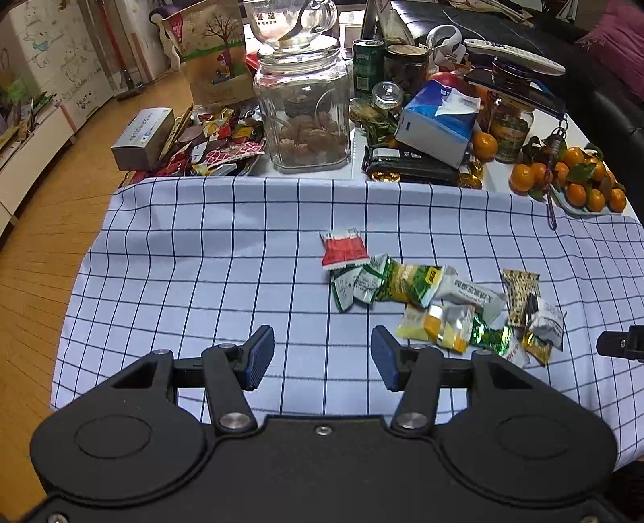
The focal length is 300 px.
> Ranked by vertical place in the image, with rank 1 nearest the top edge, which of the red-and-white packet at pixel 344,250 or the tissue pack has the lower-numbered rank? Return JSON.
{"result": "the tissue pack"}
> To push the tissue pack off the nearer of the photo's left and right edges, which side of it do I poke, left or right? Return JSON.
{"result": "left"}
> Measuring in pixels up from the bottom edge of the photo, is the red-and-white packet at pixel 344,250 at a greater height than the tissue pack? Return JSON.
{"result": "no"}
